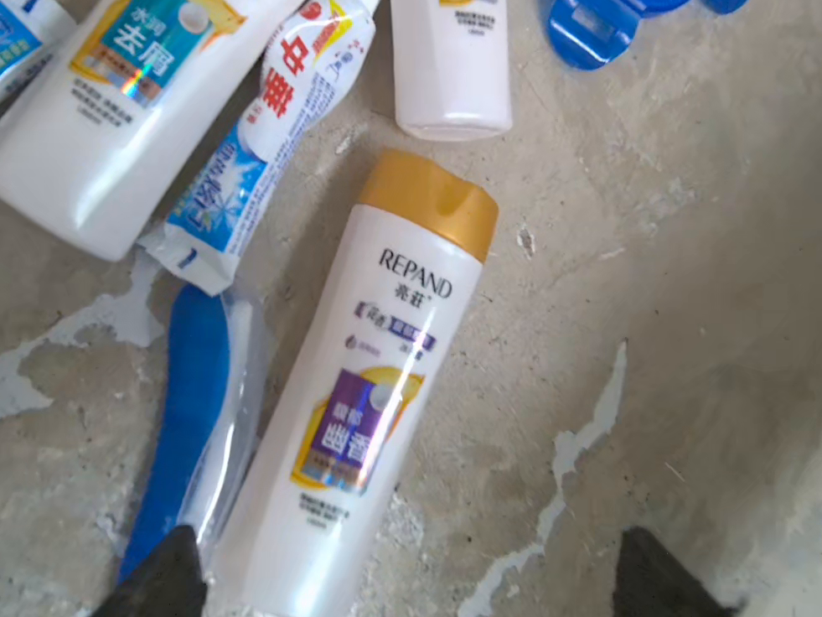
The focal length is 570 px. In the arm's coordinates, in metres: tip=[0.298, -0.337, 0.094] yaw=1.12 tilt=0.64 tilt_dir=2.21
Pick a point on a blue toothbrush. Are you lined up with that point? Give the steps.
Blue toothbrush: at (189, 417)
Where the gripper would land, going straight down: (341, 472)
Gap right in the image ≈ -0.037 m
Gap up in the image ≈ 0.014 m
Image right, in the arm's axes = (cos(yaw), sin(yaw)) = (cos(1.12), sin(1.12)) = (0.436, 0.900)
Image up, in the arm's axes = (-sin(yaw), cos(yaw)) = (-0.900, 0.436)
Move = gap right × image right + gap up × image up = -0.037 × (0.436, 0.900) + 0.014 × (-0.900, 0.436) = (-0.029, -0.027) m
Goal = tip + move = (0.298, -0.337) + (-0.029, -0.027) = (0.269, -0.364) m
Distance to move = √((-0.029)² + (-0.027)²) = 0.040 m
Lined up (within 0.02 m)? 0.040 ≥ 0.02, so no
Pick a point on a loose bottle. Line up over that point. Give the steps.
Loose bottle: at (358, 391)
Where the gripper would land, going straight down: (341, 472)
Gap right in the image ≈ 0.005 m
Gap up in the image ≈ 0.019 m
Image right, in the arm's axes = (cos(yaw), sin(yaw)) = (cos(1.12), sin(1.12)) = (0.436, 0.900)
Image up, in the arm's axes = (-sin(yaw), cos(yaw)) = (-0.900, 0.436)
Move = gap right × image right + gap up × image up = 0.005 × (0.436, 0.900) + 0.019 × (-0.900, 0.436) = (-0.015, 0.013) m
Goal = tip + move = (0.298, -0.337) + (-0.015, 0.013) = (0.283, -0.324) m
Distance to move = √((-0.015)² + 0.013²) = 0.01985 m
Lined up before moving (within 0.02 m)? 0.01985 < 0.02, so yes
